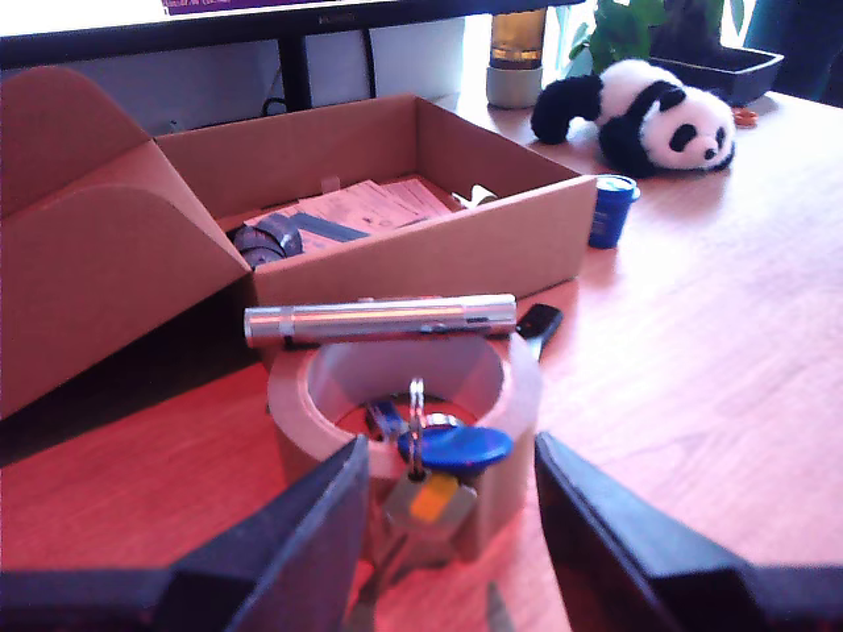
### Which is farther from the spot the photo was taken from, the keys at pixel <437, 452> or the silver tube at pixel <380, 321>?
The silver tube, I'd say.

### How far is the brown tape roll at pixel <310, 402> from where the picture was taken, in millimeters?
I'd say 216mm.

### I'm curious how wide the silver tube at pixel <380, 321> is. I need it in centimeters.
1.5cm wide.

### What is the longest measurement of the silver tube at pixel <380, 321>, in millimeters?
108mm end to end.

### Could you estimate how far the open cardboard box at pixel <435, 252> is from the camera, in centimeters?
Approximately 30.2cm.

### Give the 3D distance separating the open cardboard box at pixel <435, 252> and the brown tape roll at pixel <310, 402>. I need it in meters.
The distance is about 0.117m.

